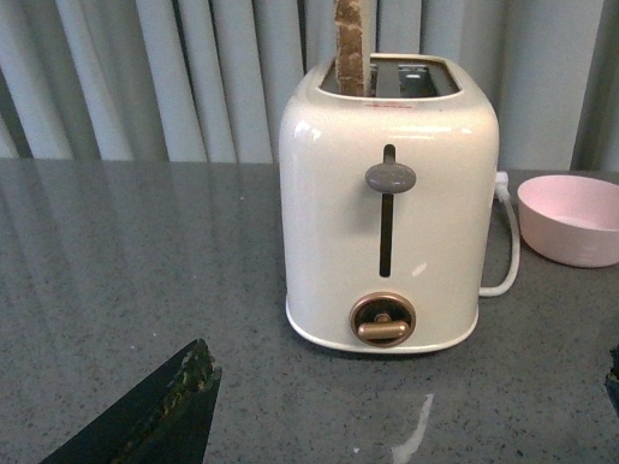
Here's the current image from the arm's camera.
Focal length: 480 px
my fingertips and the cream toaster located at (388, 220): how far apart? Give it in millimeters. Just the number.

158

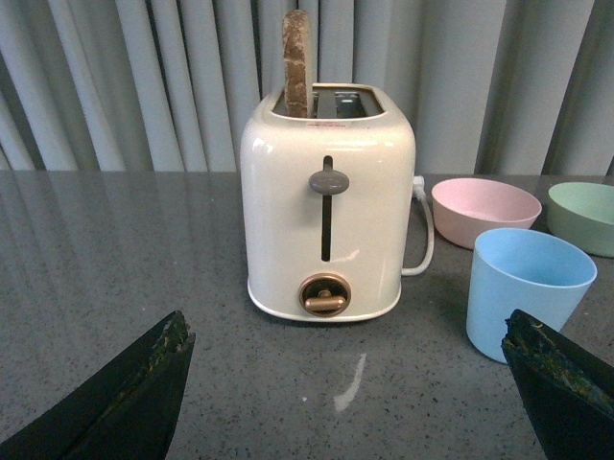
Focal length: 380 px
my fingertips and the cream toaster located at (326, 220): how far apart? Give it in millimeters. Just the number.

160

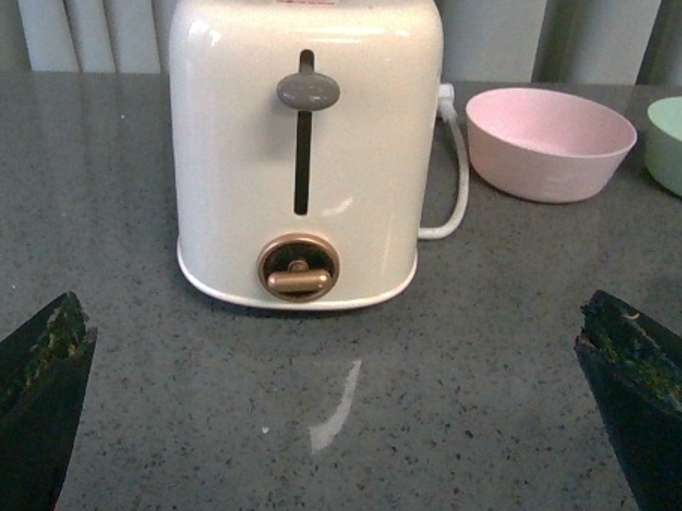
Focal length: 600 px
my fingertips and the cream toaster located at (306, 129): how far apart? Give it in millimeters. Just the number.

155

